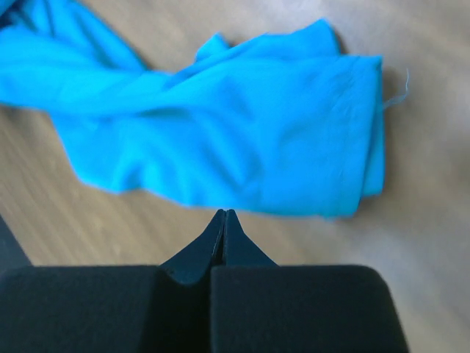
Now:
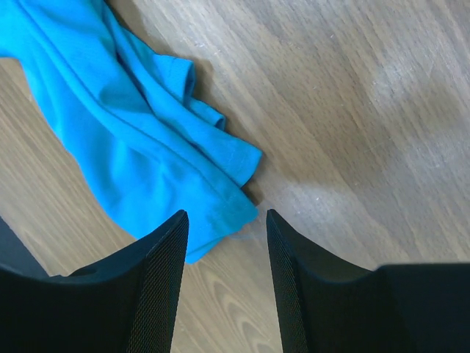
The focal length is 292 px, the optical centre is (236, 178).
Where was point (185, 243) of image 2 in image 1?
on the gripper
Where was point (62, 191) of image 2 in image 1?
hidden
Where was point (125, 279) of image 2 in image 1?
on the gripper
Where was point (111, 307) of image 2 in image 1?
on the gripper
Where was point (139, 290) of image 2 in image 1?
on the gripper
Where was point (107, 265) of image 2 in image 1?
on the gripper
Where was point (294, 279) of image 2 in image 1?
on the gripper
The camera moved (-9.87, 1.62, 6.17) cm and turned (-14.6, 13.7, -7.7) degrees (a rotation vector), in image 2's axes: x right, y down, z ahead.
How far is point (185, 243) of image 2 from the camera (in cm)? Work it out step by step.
Match in image 1: it moves with the camera, so can't triangulate
Estimated depth ≈ 14.2 cm
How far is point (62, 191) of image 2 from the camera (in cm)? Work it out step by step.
Match in image 1: hidden, so can't triangulate
Estimated depth ≈ 24.4 cm
